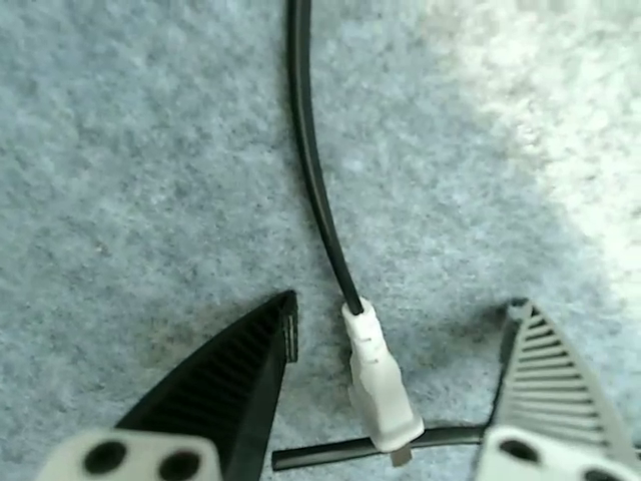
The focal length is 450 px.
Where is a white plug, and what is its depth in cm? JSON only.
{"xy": [378, 376], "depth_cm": 11.2}
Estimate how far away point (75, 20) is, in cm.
8.7
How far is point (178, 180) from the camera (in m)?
0.10
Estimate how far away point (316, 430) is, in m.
0.15
